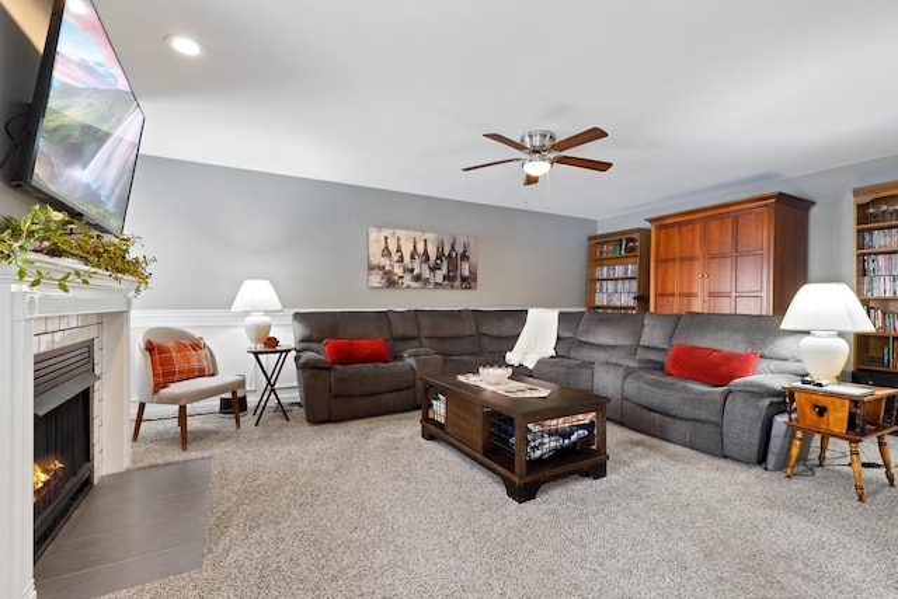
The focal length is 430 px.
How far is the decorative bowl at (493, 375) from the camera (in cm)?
276.8
